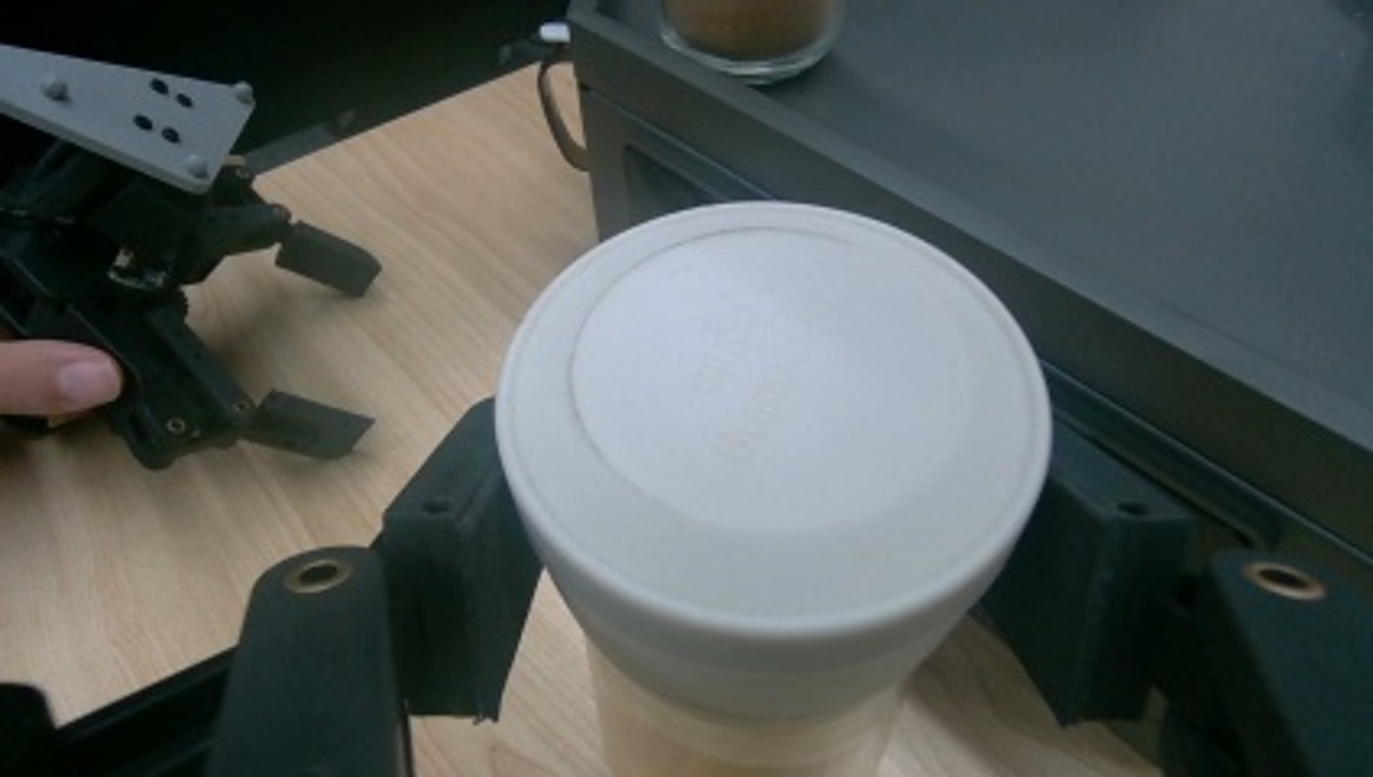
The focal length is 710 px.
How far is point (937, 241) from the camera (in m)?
0.14
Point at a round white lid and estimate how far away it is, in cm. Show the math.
Position in the image: (775, 406)
Opposite edges: (500, 422), (1047, 422)
Size in the image = 1047 - 500 = 547 px
Real size ≈ 5.6 cm
Distance = focal length × real size / size in the image = 710 × 5.6 / 547 = 7.3 cm
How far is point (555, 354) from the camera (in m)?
0.08
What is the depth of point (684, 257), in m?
0.09
